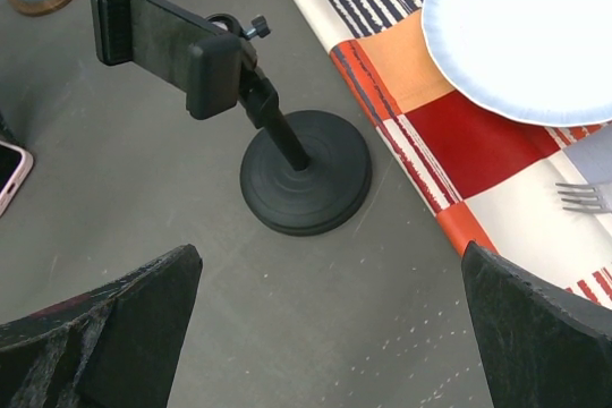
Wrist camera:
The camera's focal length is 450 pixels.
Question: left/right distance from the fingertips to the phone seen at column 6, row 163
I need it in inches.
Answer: Roughly 12.4 in to the left.

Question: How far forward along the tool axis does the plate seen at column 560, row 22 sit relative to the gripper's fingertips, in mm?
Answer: I'd say 283 mm.

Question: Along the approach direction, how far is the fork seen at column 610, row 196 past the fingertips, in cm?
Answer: Close to 13.5 cm.

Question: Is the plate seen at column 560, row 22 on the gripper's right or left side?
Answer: Right, judging by the image.

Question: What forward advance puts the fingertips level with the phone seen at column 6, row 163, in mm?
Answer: 212 mm forward.

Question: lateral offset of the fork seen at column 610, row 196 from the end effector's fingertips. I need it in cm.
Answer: Estimate: 21.0 cm to the right.

